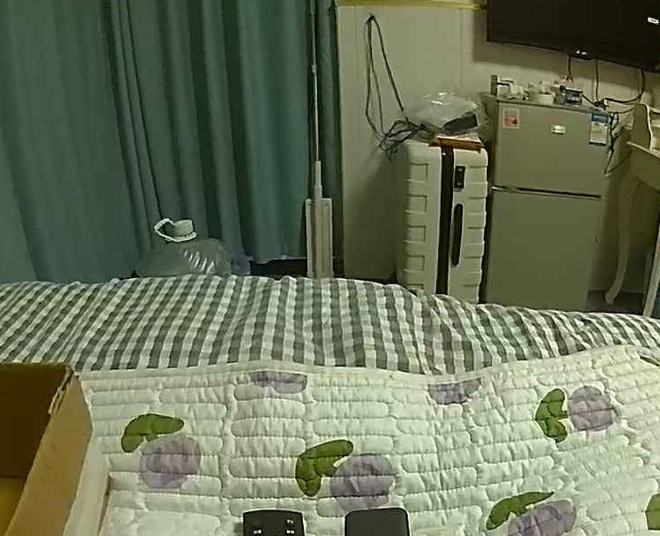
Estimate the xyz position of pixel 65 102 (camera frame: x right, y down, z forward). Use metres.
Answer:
(-0.921, -0.640, 1.755)

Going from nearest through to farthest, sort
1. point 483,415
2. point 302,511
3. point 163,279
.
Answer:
point 302,511
point 483,415
point 163,279

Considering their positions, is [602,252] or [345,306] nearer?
[345,306]

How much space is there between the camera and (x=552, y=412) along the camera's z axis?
39.6 cm

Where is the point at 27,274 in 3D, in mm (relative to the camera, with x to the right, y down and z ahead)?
(-932, -24, 1534)

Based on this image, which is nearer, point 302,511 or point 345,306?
point 302,511

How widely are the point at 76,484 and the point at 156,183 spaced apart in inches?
84.47

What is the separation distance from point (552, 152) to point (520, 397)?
150.3 cm

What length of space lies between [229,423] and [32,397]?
0.148 metres

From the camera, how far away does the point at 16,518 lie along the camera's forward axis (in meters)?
0.221

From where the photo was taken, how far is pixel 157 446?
37.9 cm

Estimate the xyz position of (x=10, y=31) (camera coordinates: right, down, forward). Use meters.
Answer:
(-0.951, -0.797, 1.386)

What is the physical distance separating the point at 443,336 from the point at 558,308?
1.570m

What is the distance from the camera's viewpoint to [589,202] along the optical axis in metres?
1.755

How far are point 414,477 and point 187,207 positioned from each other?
212.2cm

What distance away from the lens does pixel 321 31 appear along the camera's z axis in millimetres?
2029

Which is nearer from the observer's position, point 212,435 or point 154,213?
point 212,435

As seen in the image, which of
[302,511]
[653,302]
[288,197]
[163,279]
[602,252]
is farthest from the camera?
[288,197]

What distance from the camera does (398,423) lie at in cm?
39.8

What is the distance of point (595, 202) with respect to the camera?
1751 millimetres

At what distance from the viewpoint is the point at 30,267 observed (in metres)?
1.550

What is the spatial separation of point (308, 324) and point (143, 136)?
6.434ft

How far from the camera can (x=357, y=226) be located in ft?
7.464
